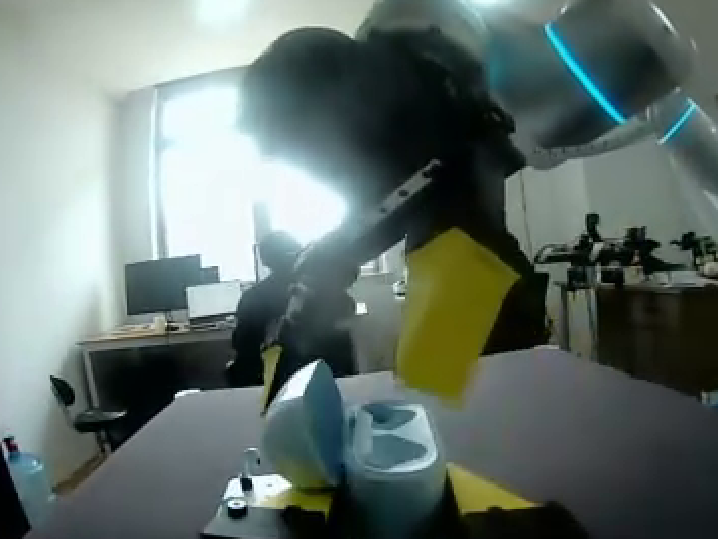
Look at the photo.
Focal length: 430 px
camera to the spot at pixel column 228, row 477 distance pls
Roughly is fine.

35 centimetres

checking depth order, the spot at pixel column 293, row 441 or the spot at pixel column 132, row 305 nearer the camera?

the spot at pixel column 293, row 441

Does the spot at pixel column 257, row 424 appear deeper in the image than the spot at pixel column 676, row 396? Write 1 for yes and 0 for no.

1

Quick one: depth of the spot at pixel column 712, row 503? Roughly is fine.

18 centimetres

